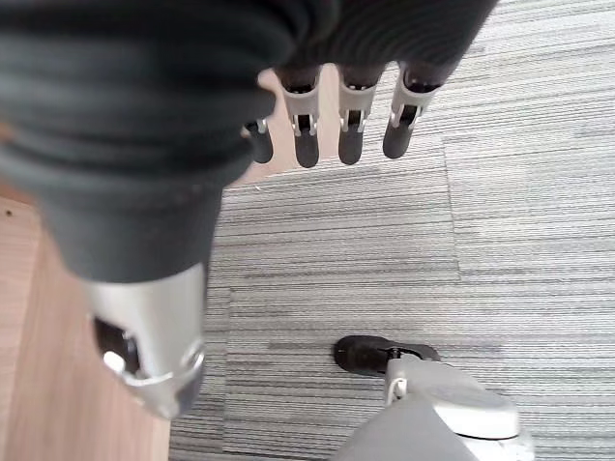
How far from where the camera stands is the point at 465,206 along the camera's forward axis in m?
0.563

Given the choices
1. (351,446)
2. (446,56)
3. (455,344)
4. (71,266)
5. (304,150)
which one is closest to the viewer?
(71,266)

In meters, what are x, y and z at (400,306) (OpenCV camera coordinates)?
(0.162, 0.134, 0.536)

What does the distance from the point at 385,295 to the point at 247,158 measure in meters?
0.522

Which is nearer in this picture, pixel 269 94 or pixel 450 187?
pixel 269 94

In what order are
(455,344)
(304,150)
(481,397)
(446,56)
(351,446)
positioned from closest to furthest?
(446,56), (351,446), (304,150), (481,397), (455,344)

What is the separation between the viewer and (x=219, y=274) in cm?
60.6

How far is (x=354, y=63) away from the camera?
0.267 ft

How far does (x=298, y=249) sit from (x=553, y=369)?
0.452 metres

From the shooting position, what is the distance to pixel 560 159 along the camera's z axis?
55.8 centimetres

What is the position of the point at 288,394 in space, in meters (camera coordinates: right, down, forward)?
(-0.033, 0.291, 0.527)

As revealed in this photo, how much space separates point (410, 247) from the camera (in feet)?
1.834

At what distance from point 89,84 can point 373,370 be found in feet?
1.662

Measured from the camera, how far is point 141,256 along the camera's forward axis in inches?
2.25

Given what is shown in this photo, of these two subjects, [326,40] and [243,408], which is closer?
[326,40]

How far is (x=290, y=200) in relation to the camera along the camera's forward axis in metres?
0.618

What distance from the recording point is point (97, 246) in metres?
0.054

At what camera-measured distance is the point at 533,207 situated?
546mm

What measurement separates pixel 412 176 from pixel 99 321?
1.942 ft

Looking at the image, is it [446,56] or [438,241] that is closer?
[446,56]

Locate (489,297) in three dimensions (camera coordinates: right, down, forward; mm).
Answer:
(303, 112, 521)

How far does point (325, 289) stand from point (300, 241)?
0.105m

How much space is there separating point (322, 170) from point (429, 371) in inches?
16.47
